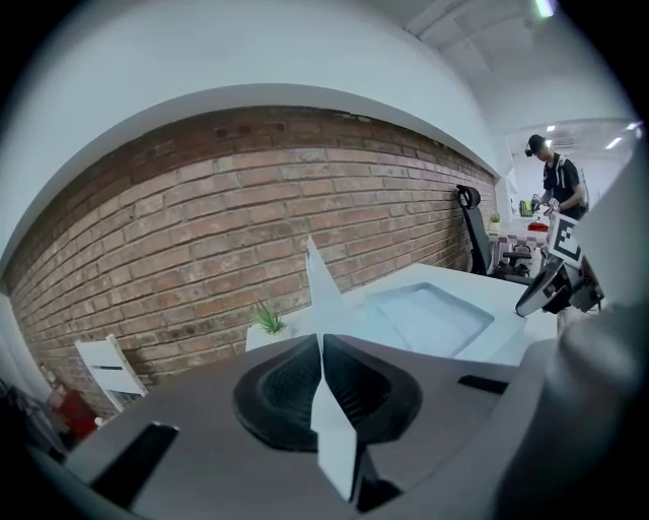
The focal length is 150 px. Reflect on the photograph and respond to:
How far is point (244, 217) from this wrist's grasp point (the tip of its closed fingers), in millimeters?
416

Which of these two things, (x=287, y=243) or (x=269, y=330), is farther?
(x=287, y=243)

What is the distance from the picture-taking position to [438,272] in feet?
1.774

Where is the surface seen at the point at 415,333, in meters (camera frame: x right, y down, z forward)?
(0.211, 0.164, 0.292)

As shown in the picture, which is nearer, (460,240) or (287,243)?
(287,243)

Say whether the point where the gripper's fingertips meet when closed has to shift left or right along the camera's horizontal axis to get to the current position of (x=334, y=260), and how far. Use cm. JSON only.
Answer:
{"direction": "right", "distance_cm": 3.7}

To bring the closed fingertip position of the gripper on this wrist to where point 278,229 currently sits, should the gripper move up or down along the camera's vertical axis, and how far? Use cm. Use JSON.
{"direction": "up", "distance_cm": 14.9}

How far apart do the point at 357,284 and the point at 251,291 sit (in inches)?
15.02

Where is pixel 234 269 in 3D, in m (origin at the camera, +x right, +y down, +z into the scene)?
(-0.255, 0.028, 0.416)

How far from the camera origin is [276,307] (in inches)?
18.77

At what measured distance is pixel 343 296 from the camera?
21.57 inches

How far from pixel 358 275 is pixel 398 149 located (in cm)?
62.1

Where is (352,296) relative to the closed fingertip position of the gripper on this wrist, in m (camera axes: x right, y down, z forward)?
(0.104, 0.076, 0.426)

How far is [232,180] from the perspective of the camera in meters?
0.380

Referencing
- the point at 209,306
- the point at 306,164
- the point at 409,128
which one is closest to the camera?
the point at 209,306

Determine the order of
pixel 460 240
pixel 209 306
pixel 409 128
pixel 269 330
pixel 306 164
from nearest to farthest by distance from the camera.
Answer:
pixel 269 330
pixel 209 306
pixel 306 164
pixel 409 128
pixel 460 240

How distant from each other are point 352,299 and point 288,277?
9.04 inches

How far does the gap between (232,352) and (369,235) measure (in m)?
0.660

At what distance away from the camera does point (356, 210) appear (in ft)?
1.773

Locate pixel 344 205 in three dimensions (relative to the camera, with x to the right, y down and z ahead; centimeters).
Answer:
(8.1, -19.4, 51.9)

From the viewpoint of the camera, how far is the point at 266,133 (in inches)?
15.30

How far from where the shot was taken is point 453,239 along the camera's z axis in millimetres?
848

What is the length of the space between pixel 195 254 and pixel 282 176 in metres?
0.350

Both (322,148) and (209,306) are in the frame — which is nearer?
(209,306)

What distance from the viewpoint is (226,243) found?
0.399 m

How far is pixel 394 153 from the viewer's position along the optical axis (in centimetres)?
58.0

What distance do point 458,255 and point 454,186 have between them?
501 millimetres
